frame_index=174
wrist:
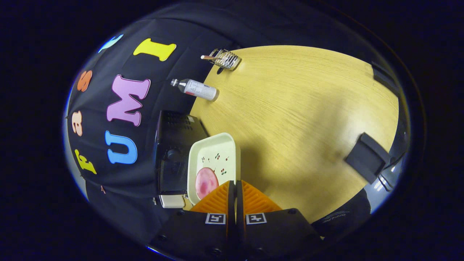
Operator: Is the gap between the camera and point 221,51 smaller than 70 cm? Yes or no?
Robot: yes
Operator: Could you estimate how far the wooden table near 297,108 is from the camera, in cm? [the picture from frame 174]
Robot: 20.8 cm
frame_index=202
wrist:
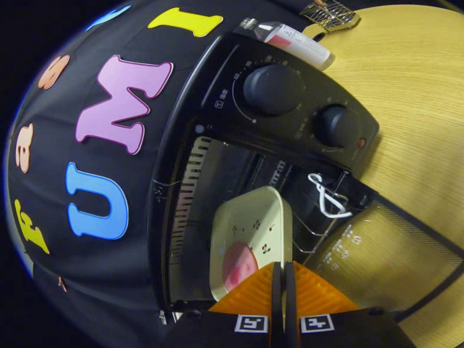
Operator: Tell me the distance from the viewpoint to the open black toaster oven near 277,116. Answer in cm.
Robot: 11.4 cm
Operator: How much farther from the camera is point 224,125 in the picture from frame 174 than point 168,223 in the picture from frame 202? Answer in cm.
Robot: 25.6 cm
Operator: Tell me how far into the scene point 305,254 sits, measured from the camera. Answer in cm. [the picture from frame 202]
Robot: 17.0 cm
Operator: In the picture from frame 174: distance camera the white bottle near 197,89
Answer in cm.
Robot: 39.5 cm
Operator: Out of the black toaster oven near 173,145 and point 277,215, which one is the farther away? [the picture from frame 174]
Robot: the black toaster oven near 173,145
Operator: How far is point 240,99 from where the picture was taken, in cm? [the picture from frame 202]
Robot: 10.6 cm
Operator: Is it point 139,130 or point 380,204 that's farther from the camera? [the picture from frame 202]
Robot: point 139,130
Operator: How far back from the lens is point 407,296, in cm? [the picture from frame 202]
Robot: 8.6 cm
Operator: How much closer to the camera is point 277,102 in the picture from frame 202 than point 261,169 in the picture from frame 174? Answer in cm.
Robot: 15.7 cm
